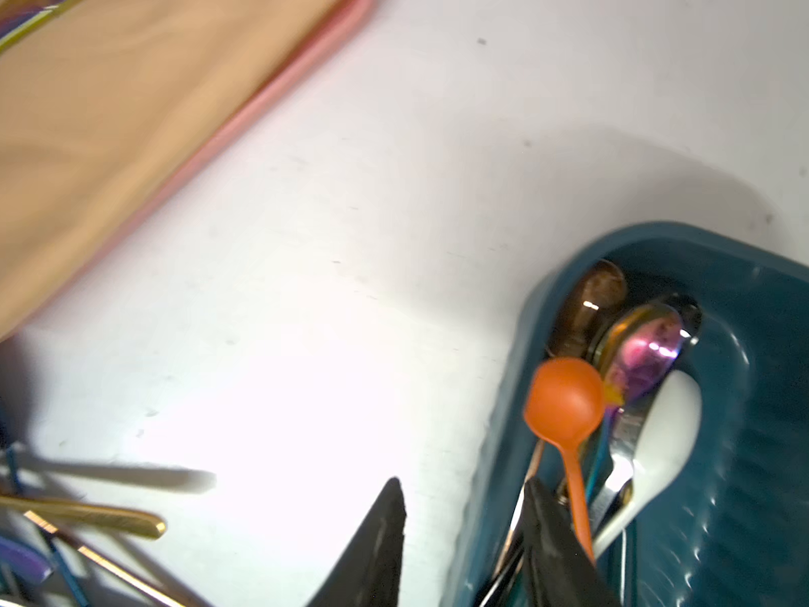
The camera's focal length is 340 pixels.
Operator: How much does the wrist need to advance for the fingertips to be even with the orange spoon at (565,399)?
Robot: about 5.6 centimeters
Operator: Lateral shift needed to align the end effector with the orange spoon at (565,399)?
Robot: right by 4.8 centimeters
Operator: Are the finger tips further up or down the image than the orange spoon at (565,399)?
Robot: down
